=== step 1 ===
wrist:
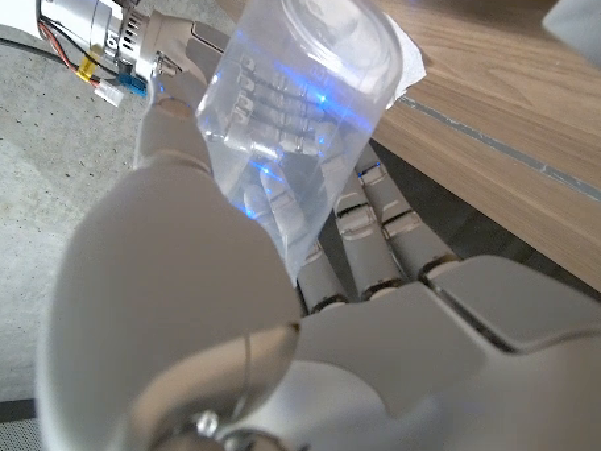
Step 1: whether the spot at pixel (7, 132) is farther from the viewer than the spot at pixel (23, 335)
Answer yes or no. No
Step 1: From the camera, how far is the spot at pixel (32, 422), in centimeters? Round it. 107
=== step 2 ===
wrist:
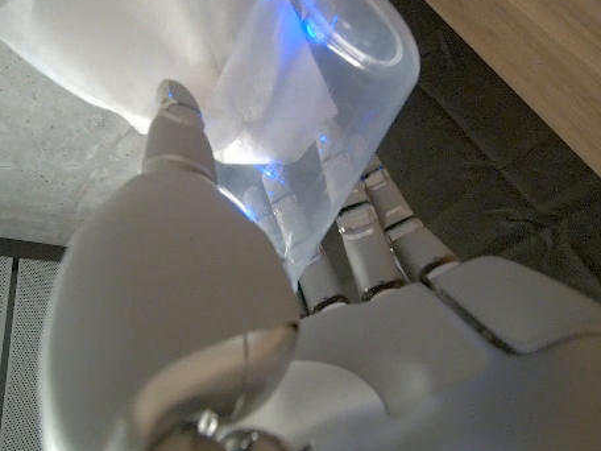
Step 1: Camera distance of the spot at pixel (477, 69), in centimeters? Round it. 23
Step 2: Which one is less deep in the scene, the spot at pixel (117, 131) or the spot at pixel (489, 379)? spot at pixel (489, 379)
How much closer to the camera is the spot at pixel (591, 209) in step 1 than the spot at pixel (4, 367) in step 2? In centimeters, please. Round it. 69
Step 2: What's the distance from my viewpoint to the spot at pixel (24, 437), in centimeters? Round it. 92
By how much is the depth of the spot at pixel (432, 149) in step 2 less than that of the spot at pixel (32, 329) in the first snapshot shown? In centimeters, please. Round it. 43
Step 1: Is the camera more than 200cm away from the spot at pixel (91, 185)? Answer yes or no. No
